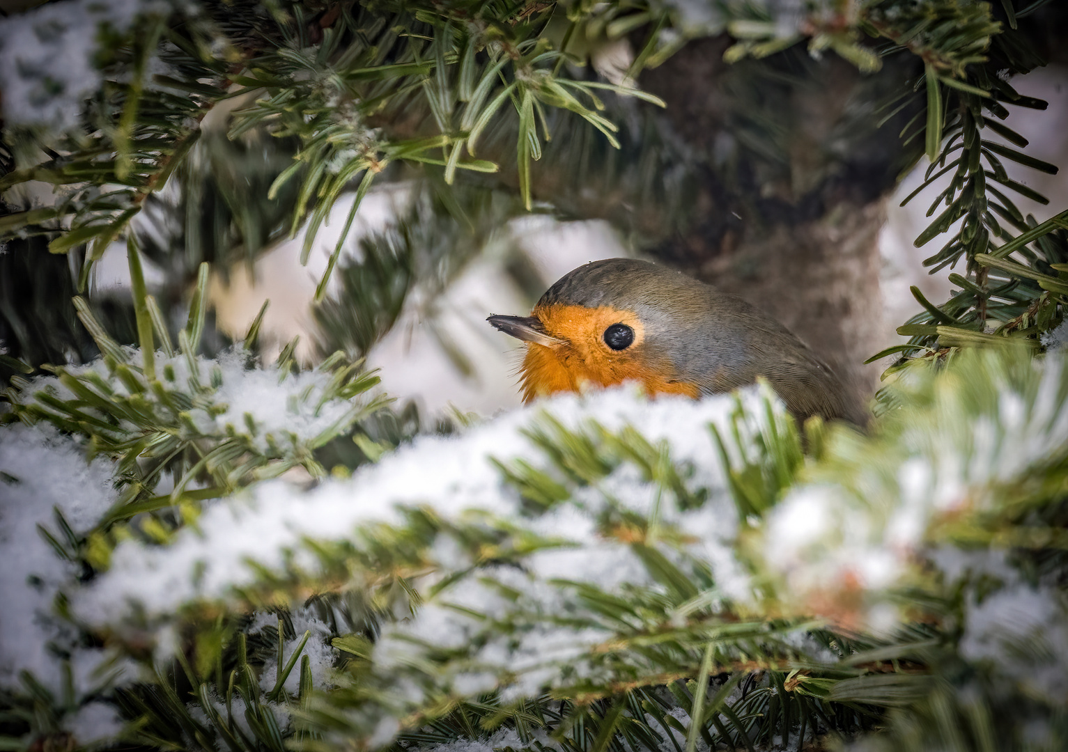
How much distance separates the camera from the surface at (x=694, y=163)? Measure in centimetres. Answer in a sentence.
The distance between the lens and the surface at (x=694, y=163) is 14.9 centimetres.

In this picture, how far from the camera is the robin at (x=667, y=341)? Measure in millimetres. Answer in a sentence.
From where the picture was taken, the robin at (x=667, y=341) is about 154 millimetres away.

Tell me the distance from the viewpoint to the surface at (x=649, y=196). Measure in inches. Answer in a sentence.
The z-distance from the camera to the surface at (x=649, y=196) is 5.9 inches.

